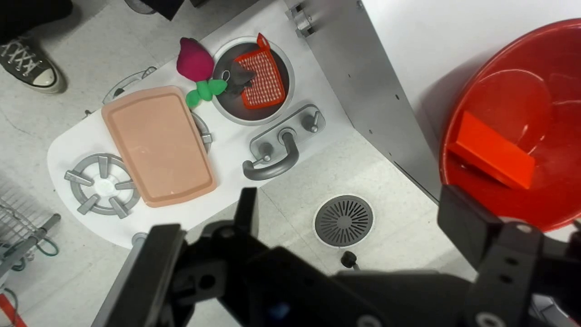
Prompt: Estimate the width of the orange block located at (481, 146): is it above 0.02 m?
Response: Yes.

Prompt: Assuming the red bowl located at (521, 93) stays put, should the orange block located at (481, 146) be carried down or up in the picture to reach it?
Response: Up.

